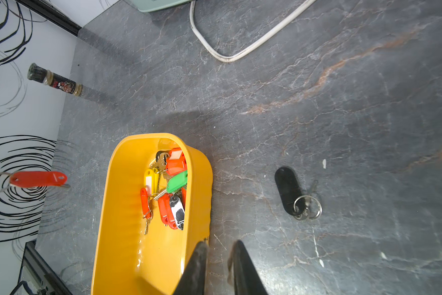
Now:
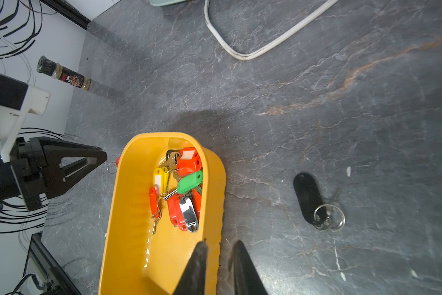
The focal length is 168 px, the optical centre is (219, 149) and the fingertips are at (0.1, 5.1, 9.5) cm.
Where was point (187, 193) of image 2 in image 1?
[177, 192]
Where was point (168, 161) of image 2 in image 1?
[158, 162]
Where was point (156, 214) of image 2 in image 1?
[147, 215]
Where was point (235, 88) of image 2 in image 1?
[220, 89]
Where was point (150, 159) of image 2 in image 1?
[140, 160]
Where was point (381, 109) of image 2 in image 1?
[352, 104]
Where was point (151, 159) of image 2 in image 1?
[142, 160]
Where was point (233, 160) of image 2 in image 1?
[220, 158]
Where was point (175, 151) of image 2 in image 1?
[165, 152]
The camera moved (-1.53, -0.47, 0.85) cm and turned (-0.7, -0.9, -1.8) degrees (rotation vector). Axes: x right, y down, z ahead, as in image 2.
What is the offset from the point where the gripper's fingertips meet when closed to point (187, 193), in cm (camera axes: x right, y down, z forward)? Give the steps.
In image 1: (177, 192)
Lens distortion: small
Without the rotation = (177, 192) rotated by (0.7, 0.9, 1.8) degrees = (179, 188)
Disparity in x = 179 − 187 = -8 px, too small to triangulate
Depth by eye ≈ 24.4 cm
Right of the camera ≈ -4.6 cm
Down from the camera ≈ 6.0 cm
From the fingertips = (right, down, depth) − fingertips = (-4.6, 6.0, 24.4) − (0.1, 5.1, 9.5) = (-4.7, 0.9, 14.9) cm
Is that point where the fingertips would close? no
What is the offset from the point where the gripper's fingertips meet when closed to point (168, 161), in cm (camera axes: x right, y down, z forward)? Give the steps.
In image 1: (158, 162)
Lens distortion: small
Without the rotation = (158, 162) rotated by (0.7, 0.9, 1.8) degrees = (161, 158)
Disparity in x = 161 − 168 = -7 px, too small to triangulate
Depth by eye ≈ 27.9 cm
Right of the camera = (x − centre x) × depth ÷ focal length = (168 − 219) × 27.9 ÷ 168 = -8.5 cm
Down from the camera = (y − centre y) × depth ÷ focal length = (161 − 149) × 27.9 ÷ 168 = 2.0 cm
From the fingertips = (right, down, depth) − fingertips = (-8.5, 2.0, 27.9) − (0.1, 5.1, 9.5) = (-8.6, -3.1, 18.4) cm
Is that point where the fingertips would close? no
